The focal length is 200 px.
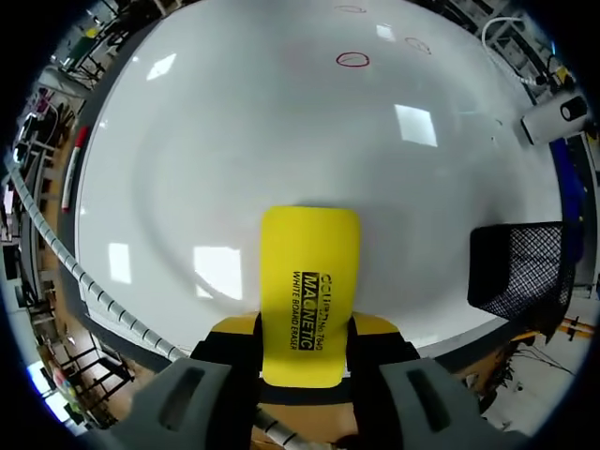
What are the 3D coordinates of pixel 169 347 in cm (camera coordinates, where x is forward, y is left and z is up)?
(12.4, 12.3, -10.7)

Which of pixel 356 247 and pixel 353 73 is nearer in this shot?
pixel 356 247

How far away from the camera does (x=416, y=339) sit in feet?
0.412

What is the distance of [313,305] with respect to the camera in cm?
8.8

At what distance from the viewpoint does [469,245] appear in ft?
0.417

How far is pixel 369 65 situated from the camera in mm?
131

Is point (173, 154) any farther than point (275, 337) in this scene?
Yes

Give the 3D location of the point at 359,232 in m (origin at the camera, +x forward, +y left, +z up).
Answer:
(0.093, -0.026, -0.002)

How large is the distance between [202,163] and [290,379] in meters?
0.154

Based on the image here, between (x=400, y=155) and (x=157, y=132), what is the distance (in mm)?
209

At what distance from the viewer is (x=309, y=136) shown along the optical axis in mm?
128

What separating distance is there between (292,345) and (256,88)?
0.597ft

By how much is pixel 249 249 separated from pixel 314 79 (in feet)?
0.475

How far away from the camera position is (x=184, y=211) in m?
0.126

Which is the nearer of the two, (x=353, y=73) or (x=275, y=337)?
(x=275, y=337)

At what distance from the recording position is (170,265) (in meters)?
0.125

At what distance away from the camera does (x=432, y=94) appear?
0.429 ft

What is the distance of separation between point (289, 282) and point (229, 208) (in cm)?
7.0

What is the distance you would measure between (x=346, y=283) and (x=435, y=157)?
12.7 cm

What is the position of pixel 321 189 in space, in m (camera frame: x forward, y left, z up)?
(0.127, -0.010, 0.026)

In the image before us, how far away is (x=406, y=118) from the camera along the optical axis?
0.424ft
